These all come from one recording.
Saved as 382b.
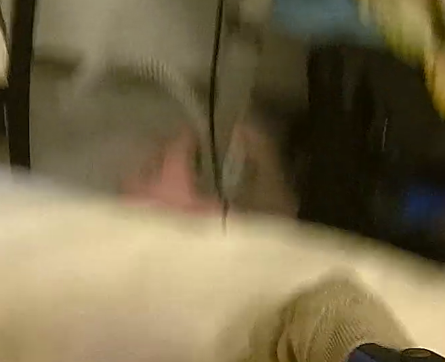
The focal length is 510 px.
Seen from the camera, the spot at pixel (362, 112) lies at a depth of 0.72 m.
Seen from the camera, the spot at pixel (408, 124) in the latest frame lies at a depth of 0.66 m.
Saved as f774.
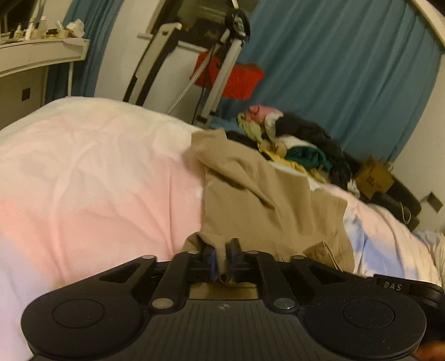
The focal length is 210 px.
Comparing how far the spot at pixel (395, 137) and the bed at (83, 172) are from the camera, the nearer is the bed at (83, 172).
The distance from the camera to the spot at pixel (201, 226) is 0.21 m.
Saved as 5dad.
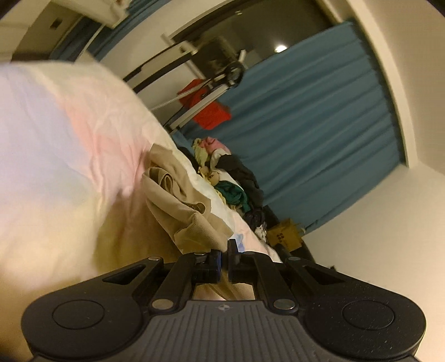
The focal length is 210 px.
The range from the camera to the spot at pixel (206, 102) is 1.05 m.
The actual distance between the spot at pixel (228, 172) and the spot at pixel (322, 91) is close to 1.10 m.
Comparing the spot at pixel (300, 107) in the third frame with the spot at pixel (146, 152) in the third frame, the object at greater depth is the spot at pixel (300, 107) in the third frame.
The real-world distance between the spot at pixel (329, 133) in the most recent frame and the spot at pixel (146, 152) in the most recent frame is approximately 1.71 m.
